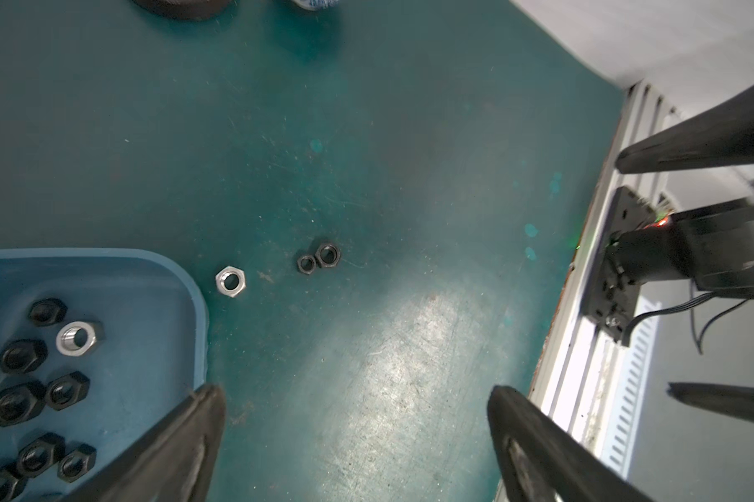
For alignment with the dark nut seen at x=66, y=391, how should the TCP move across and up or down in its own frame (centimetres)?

To center the dark nut seen at x=66, y=391 on the tool axis, the gripper moves 21.4 cm to the left and 9.7 cm down.

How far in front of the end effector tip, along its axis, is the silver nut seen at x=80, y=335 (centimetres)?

Around 10.0 cm to go.

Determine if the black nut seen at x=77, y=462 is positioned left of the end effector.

yes

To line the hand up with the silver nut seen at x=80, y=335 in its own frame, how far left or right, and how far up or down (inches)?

Shift 8.3 in to the left and 2.7 in down.

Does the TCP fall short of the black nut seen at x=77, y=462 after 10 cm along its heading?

no

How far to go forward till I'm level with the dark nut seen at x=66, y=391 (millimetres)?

76 mm forward.

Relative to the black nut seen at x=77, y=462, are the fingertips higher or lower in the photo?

In the photo, the fingertips appear higher than the black nut seen at x=77, y=462.

